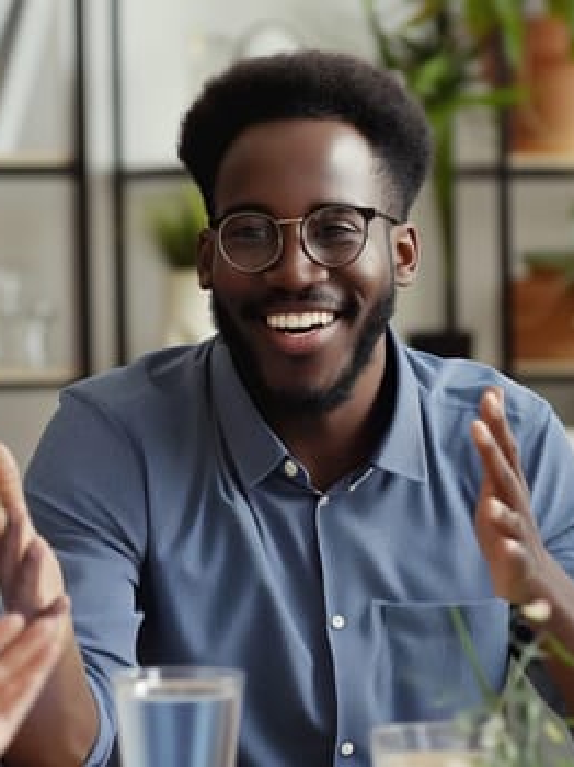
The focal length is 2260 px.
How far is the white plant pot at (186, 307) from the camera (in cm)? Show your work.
Edges: (190, 268), (190, 344)
Physical span: about 13.5 cm
Span in the image = 344 - 268 = 76 px
Depth = focal length * physical span / span in the image = 2260 * 13.5 / 76 = 401.4 cm
